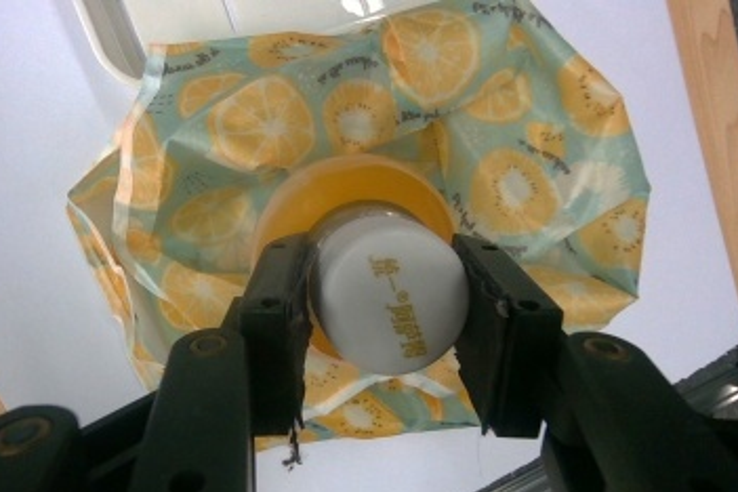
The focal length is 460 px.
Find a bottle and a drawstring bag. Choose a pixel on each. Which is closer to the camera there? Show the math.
Bottle: at (392, 301), depth ≈ 8.9 cm
Drawstring bag: at (520, 158), depth ≈ 24.1 cm
Depths: 8.9 < 24.1
Closer to the camera: bottle
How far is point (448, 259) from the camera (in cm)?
9.1
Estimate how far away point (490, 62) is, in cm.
23.0
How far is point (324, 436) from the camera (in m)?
0.272
